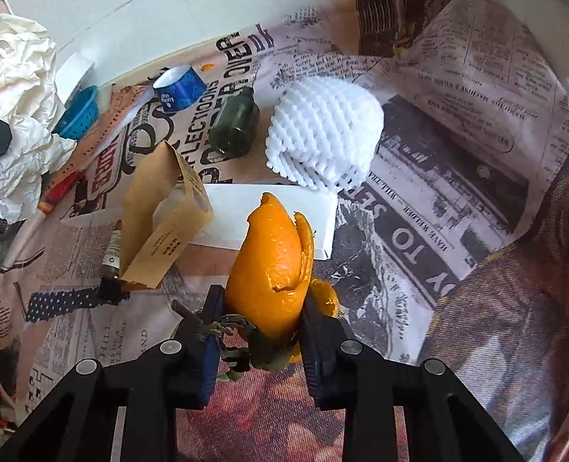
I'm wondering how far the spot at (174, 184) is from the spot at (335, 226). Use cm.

around 12.2 centimetres

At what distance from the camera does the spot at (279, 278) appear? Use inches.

around 3.9 inches

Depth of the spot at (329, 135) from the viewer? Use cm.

around 15.5 centimetres

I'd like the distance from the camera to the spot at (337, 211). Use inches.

around 7.2 inches

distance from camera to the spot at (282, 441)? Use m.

around 0.121 metres

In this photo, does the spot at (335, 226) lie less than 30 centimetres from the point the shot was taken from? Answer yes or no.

yes

